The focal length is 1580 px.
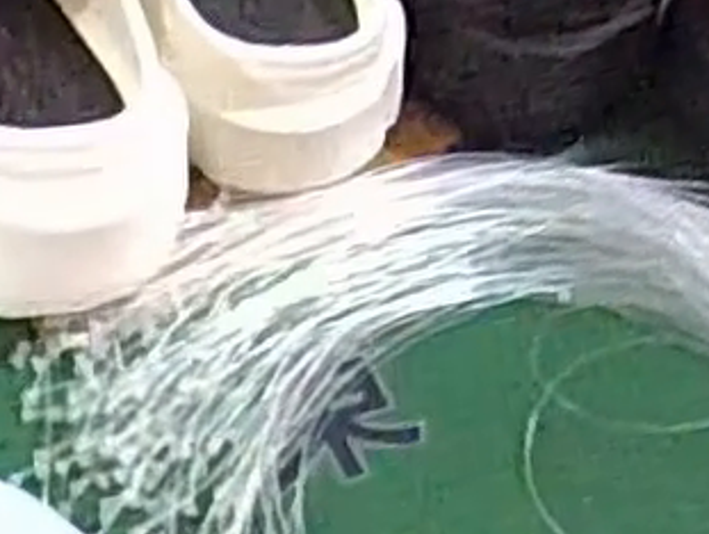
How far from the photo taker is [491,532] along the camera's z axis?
1.649ft

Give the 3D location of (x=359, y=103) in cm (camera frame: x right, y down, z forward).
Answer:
(0.2, -5.8, 55.9)

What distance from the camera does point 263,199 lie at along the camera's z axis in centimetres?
56.3

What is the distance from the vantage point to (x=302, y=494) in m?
0.498

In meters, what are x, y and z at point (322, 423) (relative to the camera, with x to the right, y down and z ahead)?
(-0.011, 0.051, 0.519)

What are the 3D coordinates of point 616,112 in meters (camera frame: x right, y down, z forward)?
(0.099, -0.058, 0.599)

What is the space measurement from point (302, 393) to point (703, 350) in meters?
0.142

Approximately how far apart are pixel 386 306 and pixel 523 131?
0.110 meters

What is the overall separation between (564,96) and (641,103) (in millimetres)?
29

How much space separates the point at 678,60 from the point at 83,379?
9.75 inches

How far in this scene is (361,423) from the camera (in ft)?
1.719

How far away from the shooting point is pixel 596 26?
0.595 metres

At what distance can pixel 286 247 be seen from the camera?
552 millimetres

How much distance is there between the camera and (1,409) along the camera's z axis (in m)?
0.512

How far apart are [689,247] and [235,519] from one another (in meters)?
0.197

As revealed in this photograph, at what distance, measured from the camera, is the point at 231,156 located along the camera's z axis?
551mm

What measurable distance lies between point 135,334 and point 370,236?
90 millimetres

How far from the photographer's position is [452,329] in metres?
0.542
